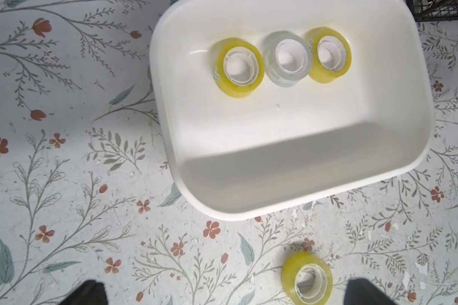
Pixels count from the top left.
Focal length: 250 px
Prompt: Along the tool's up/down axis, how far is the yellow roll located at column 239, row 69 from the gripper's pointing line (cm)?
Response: up: 3.8 centimetres

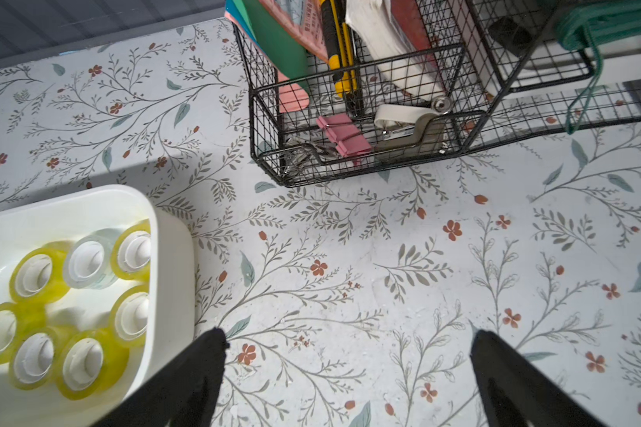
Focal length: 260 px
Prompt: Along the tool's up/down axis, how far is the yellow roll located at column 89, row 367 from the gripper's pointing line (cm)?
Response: down: 14.9 centimetres

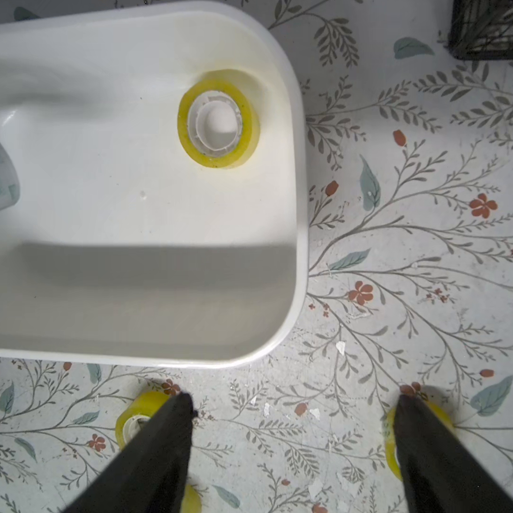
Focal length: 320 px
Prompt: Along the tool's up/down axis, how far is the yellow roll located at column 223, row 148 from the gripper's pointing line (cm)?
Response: up: 4.2 centimetres

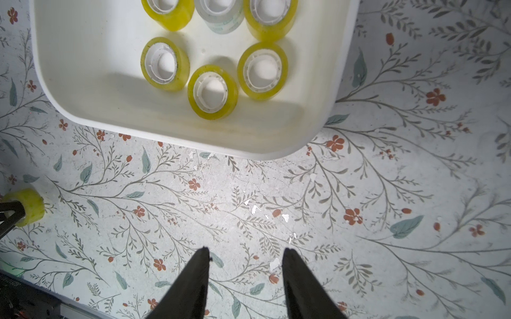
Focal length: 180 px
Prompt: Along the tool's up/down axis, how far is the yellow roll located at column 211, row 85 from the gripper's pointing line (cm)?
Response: up: 6.5 centimetres

